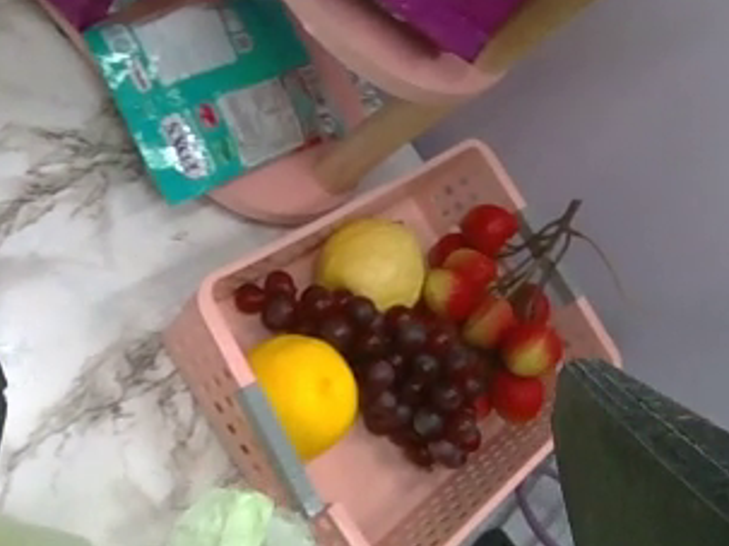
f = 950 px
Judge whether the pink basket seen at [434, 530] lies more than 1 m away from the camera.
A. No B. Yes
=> A
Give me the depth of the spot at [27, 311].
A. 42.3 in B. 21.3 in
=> B
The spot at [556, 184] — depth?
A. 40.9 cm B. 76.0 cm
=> B
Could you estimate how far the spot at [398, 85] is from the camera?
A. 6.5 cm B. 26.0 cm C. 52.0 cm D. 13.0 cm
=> C
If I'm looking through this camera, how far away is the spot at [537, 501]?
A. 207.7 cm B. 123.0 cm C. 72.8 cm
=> C
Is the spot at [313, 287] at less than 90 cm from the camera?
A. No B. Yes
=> B
